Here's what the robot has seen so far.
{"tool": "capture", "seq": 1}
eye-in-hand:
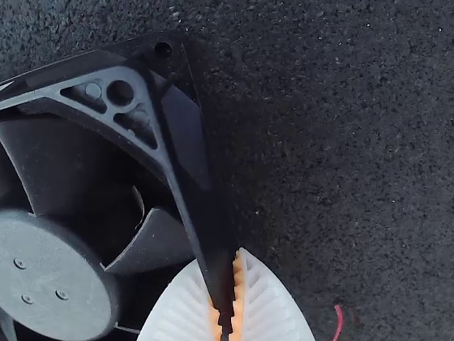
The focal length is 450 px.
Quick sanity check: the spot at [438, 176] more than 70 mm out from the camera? Yep.
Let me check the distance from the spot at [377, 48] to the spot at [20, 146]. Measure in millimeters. 82 mm.
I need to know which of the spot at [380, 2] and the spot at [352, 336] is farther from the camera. The spot at [352, 336].
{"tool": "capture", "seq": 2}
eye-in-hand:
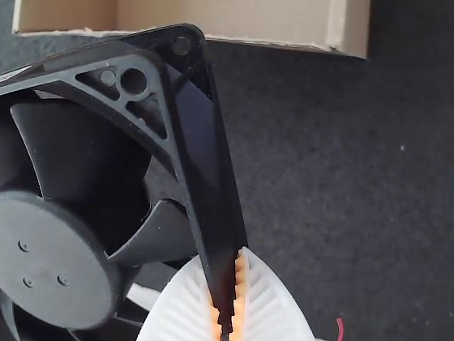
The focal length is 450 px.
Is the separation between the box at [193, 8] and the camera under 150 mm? Nope.
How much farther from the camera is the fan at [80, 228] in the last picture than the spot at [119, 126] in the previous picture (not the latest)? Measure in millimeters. 38 mm.
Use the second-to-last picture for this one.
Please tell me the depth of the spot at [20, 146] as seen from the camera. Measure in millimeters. 89 mm.
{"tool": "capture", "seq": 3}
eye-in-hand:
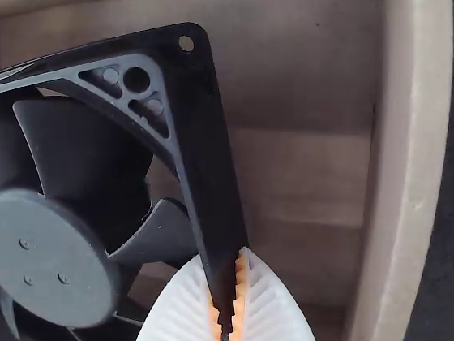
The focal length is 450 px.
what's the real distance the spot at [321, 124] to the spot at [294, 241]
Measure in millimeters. 48 mm.
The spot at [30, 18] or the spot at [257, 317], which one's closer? The spot at [257, 317].
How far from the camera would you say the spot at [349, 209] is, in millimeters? 159 mm.
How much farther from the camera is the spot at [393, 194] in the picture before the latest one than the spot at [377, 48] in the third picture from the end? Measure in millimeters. 146 mm.
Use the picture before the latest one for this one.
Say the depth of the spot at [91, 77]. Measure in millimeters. 100 mm.
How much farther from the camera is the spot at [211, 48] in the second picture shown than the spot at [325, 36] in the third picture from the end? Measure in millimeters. 172 mm.
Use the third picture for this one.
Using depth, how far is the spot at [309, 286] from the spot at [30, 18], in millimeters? 170 mm.
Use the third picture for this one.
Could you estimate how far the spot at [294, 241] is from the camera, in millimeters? 171 mm.
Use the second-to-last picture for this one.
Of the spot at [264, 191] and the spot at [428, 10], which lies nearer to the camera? The spot at [428, 10].
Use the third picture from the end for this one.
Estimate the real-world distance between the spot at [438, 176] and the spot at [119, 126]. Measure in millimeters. 78 mm.
